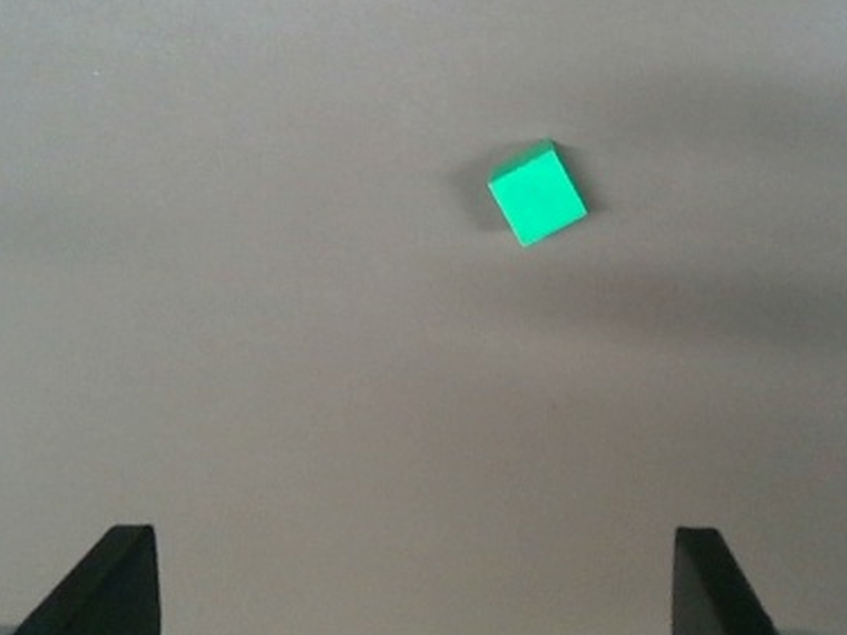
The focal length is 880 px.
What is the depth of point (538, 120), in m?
0.421
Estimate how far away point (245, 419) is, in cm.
47.1
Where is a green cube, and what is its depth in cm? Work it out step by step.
Pixel: (534, 193)
Edge pixels: (518, 159), (556, 231)
Apparent size = √((556 − 518)² + (231 − 159)²) = 81 px
Real size ≈ 3.8 cm
Depth = focal length × real size ÷ apparent size = 880 × 3.8 ÷ 81 = 41.3 cm
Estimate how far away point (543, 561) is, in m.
0.487
